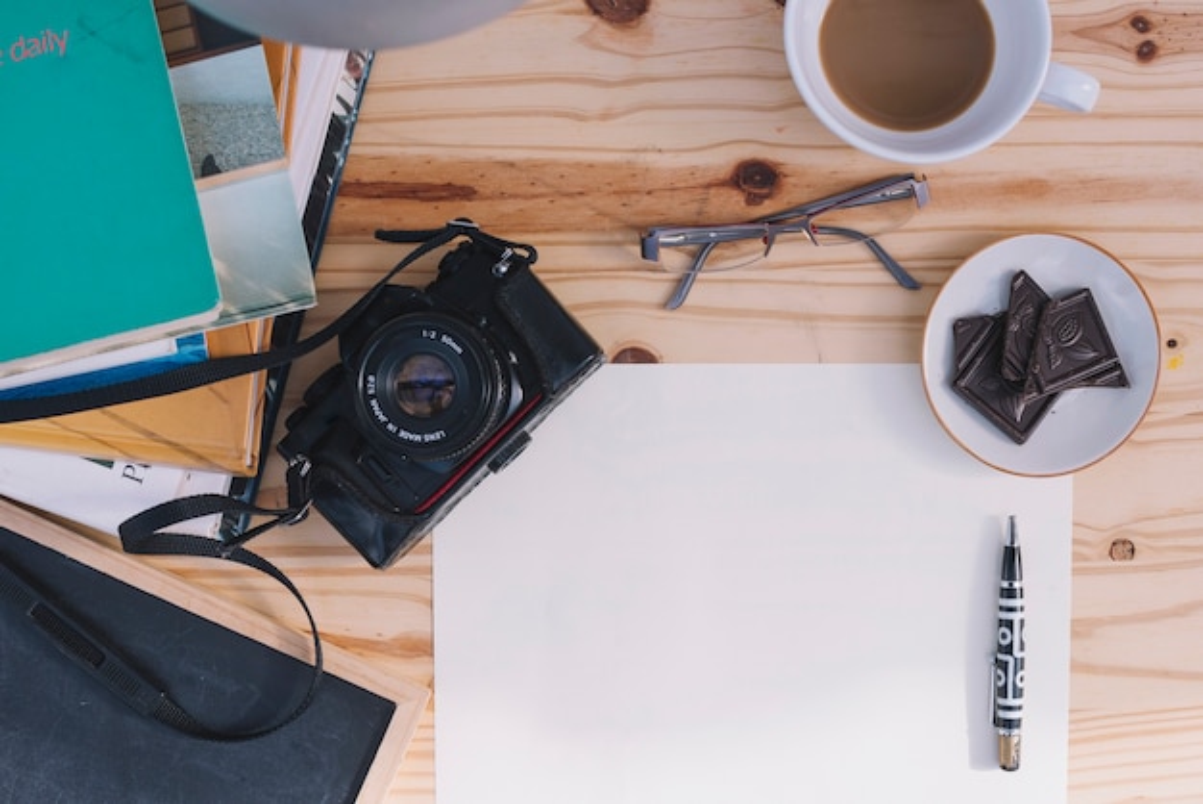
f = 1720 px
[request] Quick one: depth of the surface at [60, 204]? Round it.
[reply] Approximately 71 centimeters
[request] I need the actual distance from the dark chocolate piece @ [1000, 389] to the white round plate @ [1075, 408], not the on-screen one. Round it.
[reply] Approximately 4 centimeters
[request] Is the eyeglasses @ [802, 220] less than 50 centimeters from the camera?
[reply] No
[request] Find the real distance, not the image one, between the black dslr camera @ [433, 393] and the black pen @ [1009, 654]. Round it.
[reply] Approximately 30 centimeters
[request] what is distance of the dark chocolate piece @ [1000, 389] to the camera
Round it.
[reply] Approximately 78 centimeters
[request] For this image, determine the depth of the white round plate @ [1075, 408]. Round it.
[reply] Approximately 79 centimeters
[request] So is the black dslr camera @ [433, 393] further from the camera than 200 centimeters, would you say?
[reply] No
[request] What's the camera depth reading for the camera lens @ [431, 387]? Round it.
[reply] Approximately 74 centimeters
